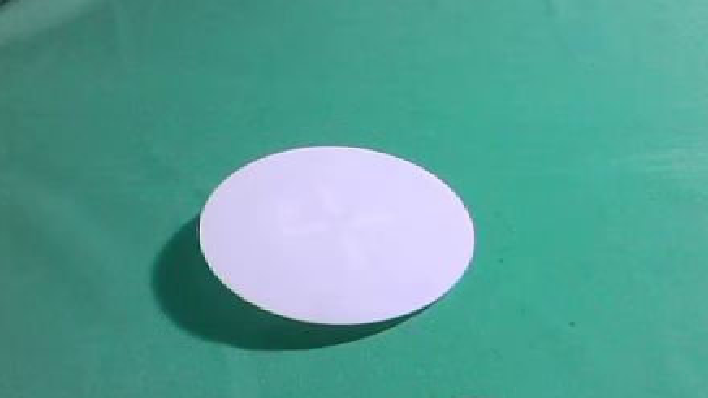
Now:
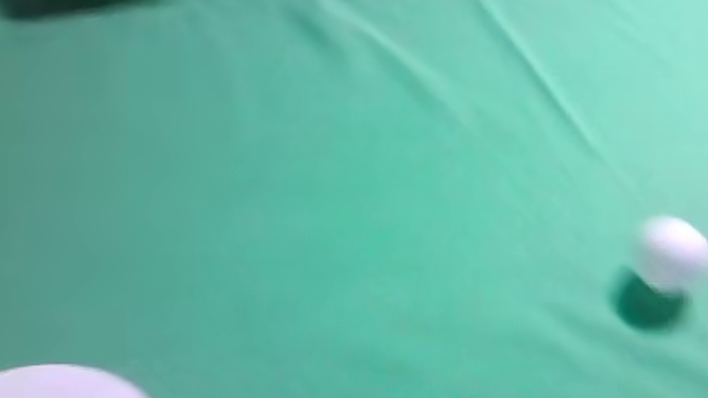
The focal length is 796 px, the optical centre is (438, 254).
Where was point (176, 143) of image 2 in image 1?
[493, 20]
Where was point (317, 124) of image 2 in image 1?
[635, 15]
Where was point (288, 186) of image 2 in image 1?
[602, 57]
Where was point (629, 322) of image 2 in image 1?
out of view
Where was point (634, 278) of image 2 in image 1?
out of view
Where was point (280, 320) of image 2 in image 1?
[589, 154]
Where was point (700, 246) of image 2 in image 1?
out of view
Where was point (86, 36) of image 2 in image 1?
out of view
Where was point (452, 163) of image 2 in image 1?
out of view
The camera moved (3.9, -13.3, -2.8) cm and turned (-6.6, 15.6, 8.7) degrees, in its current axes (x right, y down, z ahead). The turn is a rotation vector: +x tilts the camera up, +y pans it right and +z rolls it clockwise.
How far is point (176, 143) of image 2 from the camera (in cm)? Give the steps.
In image 1: (493, 20)
Lens distortion: small
Without the rotation = (493, 20) rotated by (6.6, -15.6, -8.7) degrees = (226, -80)
Disparity in y = -80 - 143 = -223 px
Pixels from centre = -80 - 254 = -334 px
Depth = (focal length * move down - pixels from centre * move ahead) / disparity = (796 * (-13.3) - (-334) * (-2.8)) / (-223) = (-10586.8 - 935.2) / (-223) = -11522 / (-223) = 51.7 cm
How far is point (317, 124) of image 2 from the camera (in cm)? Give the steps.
In image 1: (635, 15)
Lens distortion: small
Without the rotation = (635, 15) rotated by (6.6, -15.6, -8.7) degrees = (373, -94)
Disparity in y = -94 - 124 = -218 px
Pixels from centre = -94 - 254 = -348 px
Depth = (focal length * move down - pixels from centre * move ahead) / disparity = (796 * (-13.3) - (-348) * (-2.8)) / (-218) = (-10586.8 - 974.4) / (-218) = -11561.2 / (-218) = 53.0 cm
